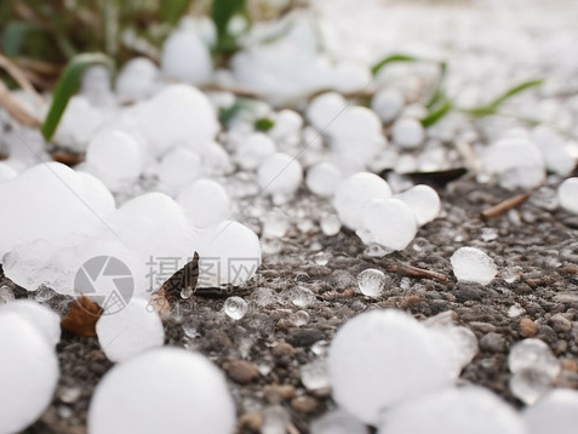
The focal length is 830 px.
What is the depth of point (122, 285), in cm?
13.4
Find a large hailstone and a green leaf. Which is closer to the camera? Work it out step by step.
Large hailstone: at (161, 422), depth ≈ 9.9 cm
Green leaf: at (69, 89), depth ≈ 18.0 cm
Compare the depths: 9.9 < 18.0
Closer to the camera: large hailstone
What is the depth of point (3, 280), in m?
0.145
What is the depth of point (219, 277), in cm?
14.4
